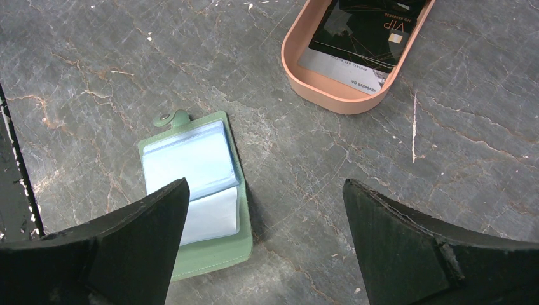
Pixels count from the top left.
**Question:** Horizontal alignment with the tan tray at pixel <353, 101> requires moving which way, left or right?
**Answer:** Right.

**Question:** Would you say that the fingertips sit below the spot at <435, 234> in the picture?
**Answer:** No.

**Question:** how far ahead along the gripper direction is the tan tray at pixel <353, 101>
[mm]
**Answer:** 92 mm.

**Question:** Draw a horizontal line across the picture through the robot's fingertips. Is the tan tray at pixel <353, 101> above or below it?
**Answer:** Above.

